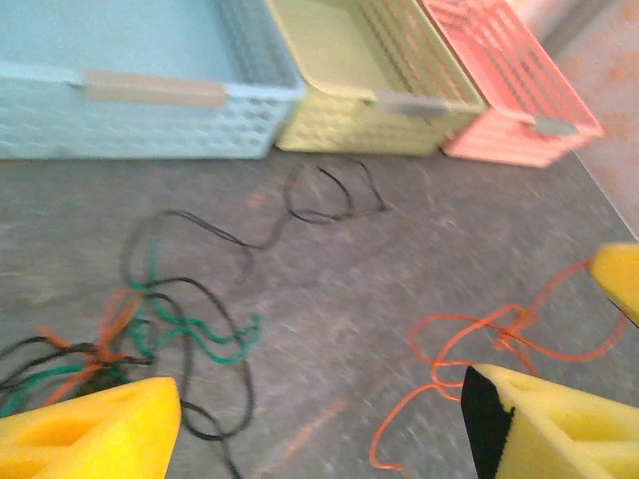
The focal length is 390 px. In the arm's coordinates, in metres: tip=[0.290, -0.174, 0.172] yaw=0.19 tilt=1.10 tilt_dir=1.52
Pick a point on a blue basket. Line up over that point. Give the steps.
Blue basket: pixel (114, 79)
Going straight down, the gripper lands at: (197, 451)
Error right in the picture ≈ -0.090 m
Error up in the picture ≈ 0.172 m
Picture right, in the arm's axes = (cos(yaw), sin(yaw)) = (cos(0.19), sin(0.19)) = (0.982, 0.189)
Picture up, in the arm's axes = (-sin(yaw), cos(yaw)) = (-0.189, 0.982)
Move = error right × picture right + error up × picture up = -0.090 × (0.982, 0.189) + 0.172 × (-0.189, 0.982) = (-0.121, 0.152) m
Goal = tip + move = (0.290, -0.174) + (-0.121, 0.152) = (0.169, -0.022) m
Length of the move = √((-0.121)² + 0.152²) = 0.194 m
Lined up already (within 0.02 m)? 0.194 ≥ 0.02, so no
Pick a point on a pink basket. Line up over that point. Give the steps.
Pink basket: pixel (537, 119)
Going straight down, the gripper lands at: (197, 451)
Error right in the picture ≈ 0.291 m
Error up in the picture ≈ 0.323 m
Picture right, in the arm's axes = (cos(yaw), sin(yaw)) = (cos(0.19), sin(0.19)) = (0.982, 0.189)
Picture up, in the arm's axes = (-sin(yaw), cos(yaw)) = (-0.189, 0.982)
Move = error right × picture right + error up × picture up = 0.291 × (0.982, 0.189) + 0.323 × (-0.189, 0.982) = (0.225, 0.372) m
Goal = tip + move = (0.290, -0.174) + (0.225, 0.372) = (0.515, 0.198) m
Length of the move = √(0.225² + 0.372²) = 0.435 m
Lined up already (within 0.02 m)? 0.435 ≥ 0.02, so no
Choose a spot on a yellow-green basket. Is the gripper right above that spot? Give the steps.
Yellow-green basket: pixel (369, 100)
Going straight down, the gripper lands at: (197, 451)
Error right in the picture ≈ 0.080 m
Error up in the picture ≈ 0.247 m
Picture right, in the arm's axes = (cos(yaw), sin(yaw)) = (cos(0.19), sin(0.19)) = (0.982, 0.189)
Picture up, in the arm's axes = (-sin(yaw), cos(yaw)) = (-0.189, 0.982)
Move = error right × picture right + error up × picture up = 0.080 × (0.982, 0.189) + 0.247 × (-0.189, 0.982) = (0.032, 0.258) m
Goal = tip + move = (0.290, -0.174) + (0.032, 0.258) = (0.322, 0.084) m
Length of the move = √(0.032² + 0.258²) = 0.260 m
Lined up (within 0.02 m)? 0.260 ≥ 0.02, so no
